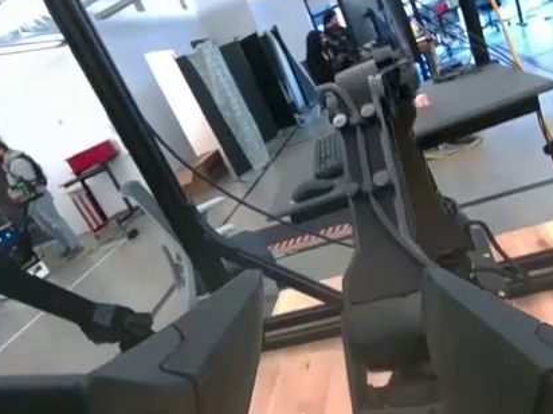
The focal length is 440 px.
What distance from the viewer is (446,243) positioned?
537mm

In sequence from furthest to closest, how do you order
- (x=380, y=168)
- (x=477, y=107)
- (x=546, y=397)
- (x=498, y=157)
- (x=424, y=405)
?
(x=498, y=157)
(x=477, y=107)
(x=380, y=168)
(x=424, y=405)
(x=546, y=397)

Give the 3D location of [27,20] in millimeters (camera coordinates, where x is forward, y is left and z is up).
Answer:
(4769, 2616, 1969)

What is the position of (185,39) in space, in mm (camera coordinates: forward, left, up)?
(5607, 1132, 2120)

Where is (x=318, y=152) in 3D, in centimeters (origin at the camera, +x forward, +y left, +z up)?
(146.8, -14.6, 18.5)

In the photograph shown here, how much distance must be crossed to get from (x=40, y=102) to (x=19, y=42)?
0.66 meters

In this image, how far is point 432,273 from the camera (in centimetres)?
9.8

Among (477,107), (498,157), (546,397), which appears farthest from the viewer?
(498,157)

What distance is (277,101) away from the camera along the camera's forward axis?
5862mm

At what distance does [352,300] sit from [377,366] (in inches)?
1.76

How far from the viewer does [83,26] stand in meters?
0.59

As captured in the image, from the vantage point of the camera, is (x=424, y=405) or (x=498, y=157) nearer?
(x=424, y=405)

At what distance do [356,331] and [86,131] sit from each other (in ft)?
18.31

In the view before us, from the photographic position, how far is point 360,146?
33.3 centimetres

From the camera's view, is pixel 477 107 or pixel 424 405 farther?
pixel 477 107

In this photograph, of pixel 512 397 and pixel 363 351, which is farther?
pixel 363 351

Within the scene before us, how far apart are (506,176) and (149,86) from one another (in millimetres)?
4305

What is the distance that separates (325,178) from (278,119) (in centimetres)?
479.9

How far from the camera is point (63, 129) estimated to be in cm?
520.8

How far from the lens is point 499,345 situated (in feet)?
0.23

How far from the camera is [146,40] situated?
5456 mm

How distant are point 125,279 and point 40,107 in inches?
99.22

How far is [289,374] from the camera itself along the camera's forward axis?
67.6 cm
